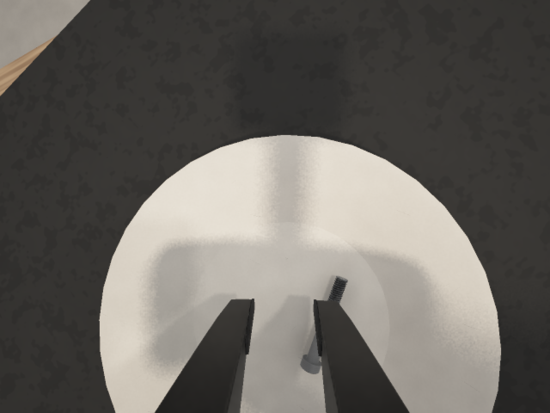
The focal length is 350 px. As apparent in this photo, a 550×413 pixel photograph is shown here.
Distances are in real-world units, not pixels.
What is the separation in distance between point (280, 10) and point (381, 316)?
13.4cm

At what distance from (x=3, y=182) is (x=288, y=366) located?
0.162m

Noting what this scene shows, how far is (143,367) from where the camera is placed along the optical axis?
5.40 inches

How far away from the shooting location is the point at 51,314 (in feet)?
0.533

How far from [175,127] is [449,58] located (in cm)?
11.8

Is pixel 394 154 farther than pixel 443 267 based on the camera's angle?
Yes

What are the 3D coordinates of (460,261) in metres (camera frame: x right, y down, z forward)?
(0.061, 0.018, 0.115)

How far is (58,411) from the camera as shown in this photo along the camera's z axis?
0.521ft

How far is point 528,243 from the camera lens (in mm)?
130

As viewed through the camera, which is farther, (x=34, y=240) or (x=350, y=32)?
(x=34, y=240)

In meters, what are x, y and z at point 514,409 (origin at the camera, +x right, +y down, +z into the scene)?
(0.088, 0.074, 0.127)

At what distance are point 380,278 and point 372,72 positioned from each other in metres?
0.083

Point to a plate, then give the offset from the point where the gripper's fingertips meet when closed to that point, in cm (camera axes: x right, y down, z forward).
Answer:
(292, 256), offset (0.4, -1.3, 2.3)

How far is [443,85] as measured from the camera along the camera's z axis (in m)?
0.138

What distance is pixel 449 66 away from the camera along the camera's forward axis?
0.138 metres

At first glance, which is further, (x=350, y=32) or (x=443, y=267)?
(x=350, y=32)

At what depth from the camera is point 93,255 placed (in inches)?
6.32

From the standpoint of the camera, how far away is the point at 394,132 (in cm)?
14.0

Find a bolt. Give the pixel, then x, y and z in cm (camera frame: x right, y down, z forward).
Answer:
(312,357), at (1.4, 5.7, 13.1)
